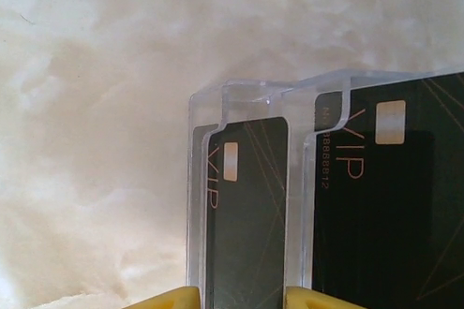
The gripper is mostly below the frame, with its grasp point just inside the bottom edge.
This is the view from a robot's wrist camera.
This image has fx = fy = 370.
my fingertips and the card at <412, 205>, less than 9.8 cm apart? Yes.
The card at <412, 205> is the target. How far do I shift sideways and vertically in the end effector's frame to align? Right by 4.1 cm and up by 2.5 cm.
